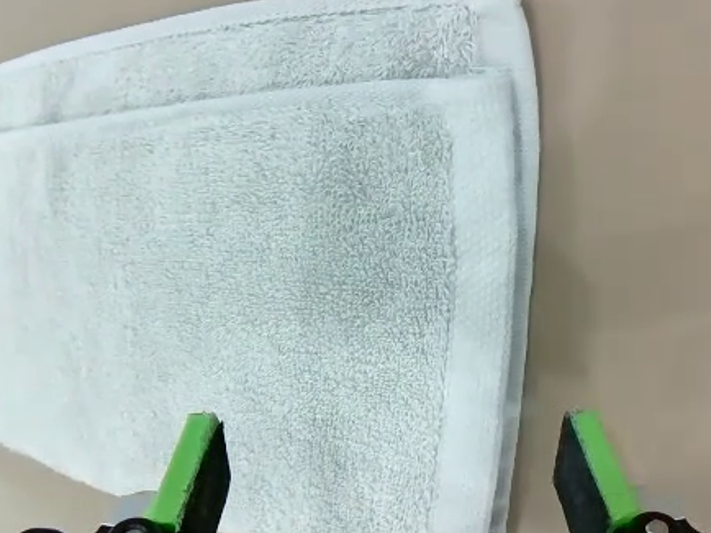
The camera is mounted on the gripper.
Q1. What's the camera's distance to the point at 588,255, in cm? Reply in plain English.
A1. From the viewpoint of this photo, the point at 588,255 is 14.9 cm away.

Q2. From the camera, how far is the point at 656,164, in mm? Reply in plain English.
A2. Looking through the camera, the point at 656,164 is about 136 mm away.

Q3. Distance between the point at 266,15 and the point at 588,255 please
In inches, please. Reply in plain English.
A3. The point at 266,15 and the point at 588,255 sit about 4.6 in from each other.

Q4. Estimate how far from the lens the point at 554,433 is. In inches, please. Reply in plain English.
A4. Relative to the camera, the point at 554,433 sits at a depth of 6.5 in.

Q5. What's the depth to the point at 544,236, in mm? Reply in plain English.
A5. The distance between the lens and the point at 544,236 is 152 mm.

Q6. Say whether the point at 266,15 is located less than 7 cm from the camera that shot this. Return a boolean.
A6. False

